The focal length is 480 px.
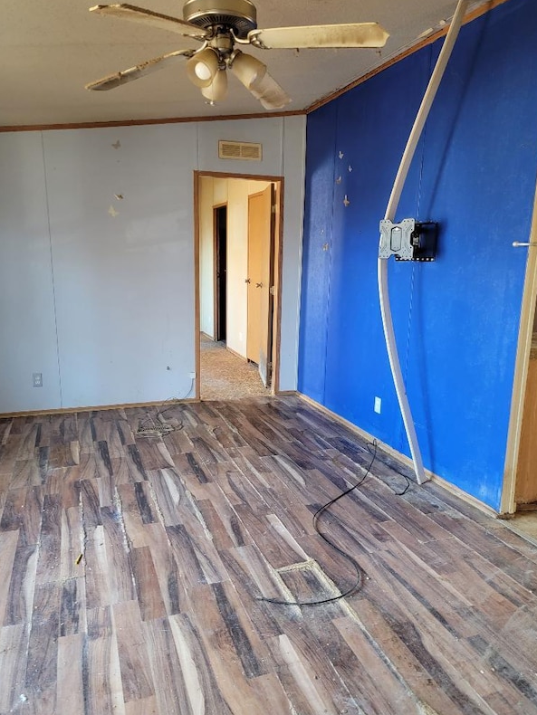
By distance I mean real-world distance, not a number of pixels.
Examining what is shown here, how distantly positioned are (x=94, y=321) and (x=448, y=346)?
303 cm

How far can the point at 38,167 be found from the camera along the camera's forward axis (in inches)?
159

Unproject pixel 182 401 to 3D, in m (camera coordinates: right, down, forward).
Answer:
(-0.83, 0.43, 4.71)

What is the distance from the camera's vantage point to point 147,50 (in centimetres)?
268

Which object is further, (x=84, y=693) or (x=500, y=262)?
(x=500, y=262)

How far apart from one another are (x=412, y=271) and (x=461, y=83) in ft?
3.56

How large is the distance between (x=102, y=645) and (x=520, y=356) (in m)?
2.28

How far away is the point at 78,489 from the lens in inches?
115

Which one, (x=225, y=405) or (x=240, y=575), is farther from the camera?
(x=225, y=405)

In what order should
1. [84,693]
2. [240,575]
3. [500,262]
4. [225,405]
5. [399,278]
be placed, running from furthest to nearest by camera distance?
[225,405]
[399,278]
[500,262]
[240,575]
[84,693]

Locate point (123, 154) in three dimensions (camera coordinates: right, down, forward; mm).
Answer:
(-1243, -1746, 4202)

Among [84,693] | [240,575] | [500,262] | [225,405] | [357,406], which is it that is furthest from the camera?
[225,405]

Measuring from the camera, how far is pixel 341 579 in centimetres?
211

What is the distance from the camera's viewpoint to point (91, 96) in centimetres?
335

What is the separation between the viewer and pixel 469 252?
108 inches

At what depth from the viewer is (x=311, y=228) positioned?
462 cm

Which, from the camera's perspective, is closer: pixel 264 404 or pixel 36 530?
pixel 36 530

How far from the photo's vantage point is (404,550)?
2332 millimetres

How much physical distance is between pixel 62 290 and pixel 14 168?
1030mm

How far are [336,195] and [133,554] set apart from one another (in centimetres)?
321

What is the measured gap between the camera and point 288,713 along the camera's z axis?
1.47 m

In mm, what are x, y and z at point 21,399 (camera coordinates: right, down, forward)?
(-2182, 373, 4304)

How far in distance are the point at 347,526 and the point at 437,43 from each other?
2826 millimetres
